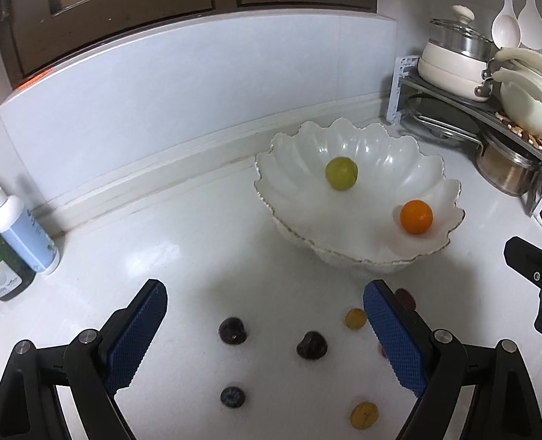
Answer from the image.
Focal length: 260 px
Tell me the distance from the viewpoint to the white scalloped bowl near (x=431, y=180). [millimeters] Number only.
340

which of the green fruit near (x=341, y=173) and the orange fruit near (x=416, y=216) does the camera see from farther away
green fruit

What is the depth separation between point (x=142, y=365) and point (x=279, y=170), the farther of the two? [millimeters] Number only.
147

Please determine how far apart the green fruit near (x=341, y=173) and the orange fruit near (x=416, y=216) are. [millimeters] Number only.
124

